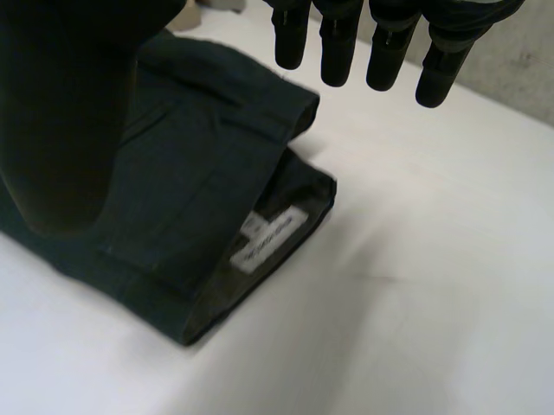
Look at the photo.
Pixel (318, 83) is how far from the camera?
45.7 cm.
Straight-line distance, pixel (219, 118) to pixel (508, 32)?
52.8 cm.
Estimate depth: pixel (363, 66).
53.3 cm.
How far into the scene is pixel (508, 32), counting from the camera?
52.7 cm.
